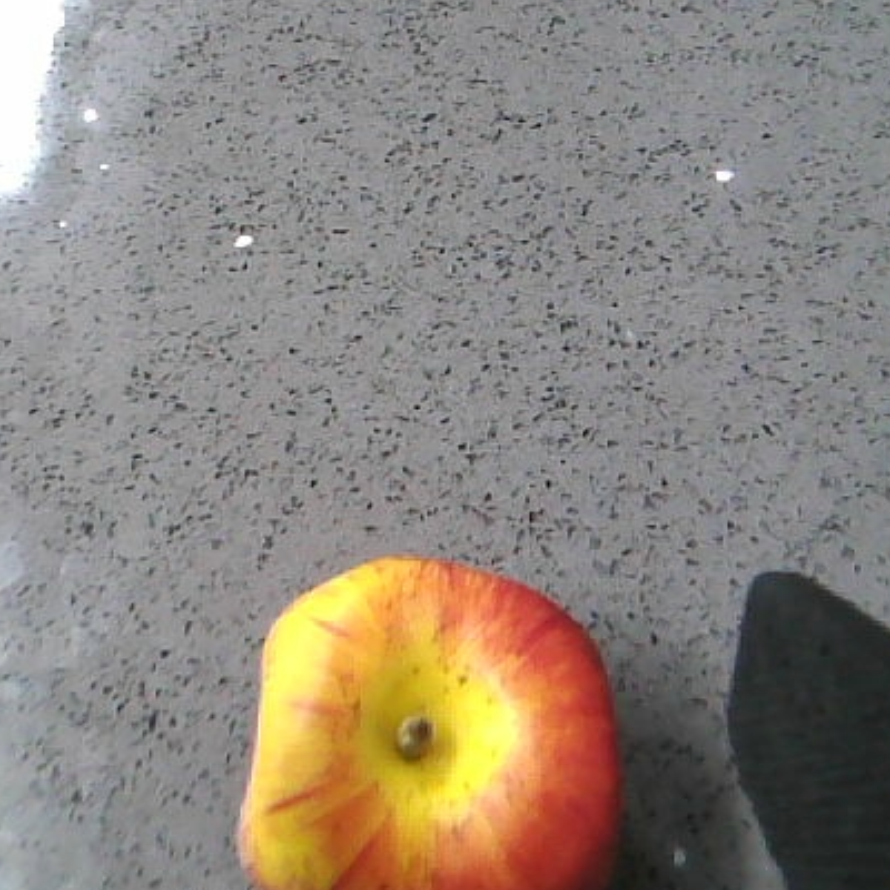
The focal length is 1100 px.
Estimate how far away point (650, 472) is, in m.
0.272
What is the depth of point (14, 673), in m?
0.256
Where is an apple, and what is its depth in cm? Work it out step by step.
Position in the image: (434, 784)
Endpoints: (257, 730), (618, 781)
Size in the image = √((618 − 257)² + (781 − 730)²) = 365 px
Actual size ≈ 6.1 cm
Distance = focal length × actual size / size in the image = 1100 × 6.1 / 365 = 18.4 cm
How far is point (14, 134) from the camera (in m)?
0.335
